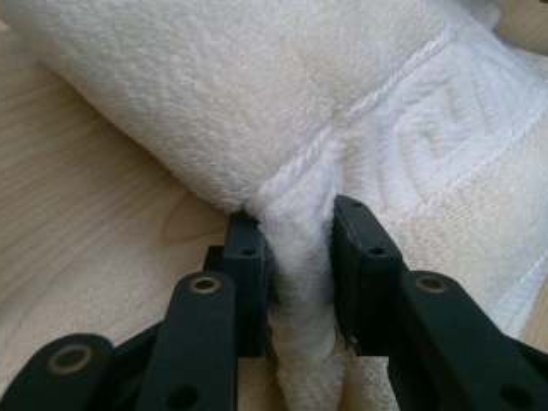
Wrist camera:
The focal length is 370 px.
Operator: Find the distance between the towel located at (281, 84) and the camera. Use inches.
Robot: That's 3.5in.
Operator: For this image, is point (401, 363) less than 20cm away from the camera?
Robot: Yes.
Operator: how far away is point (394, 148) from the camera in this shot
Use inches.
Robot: About 4.3in.
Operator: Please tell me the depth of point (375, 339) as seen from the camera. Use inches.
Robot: I'd estimate 3.2in.
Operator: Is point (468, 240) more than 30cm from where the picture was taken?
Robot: No.
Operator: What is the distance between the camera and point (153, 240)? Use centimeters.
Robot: Roughly 11.3cm from the viewpoint.
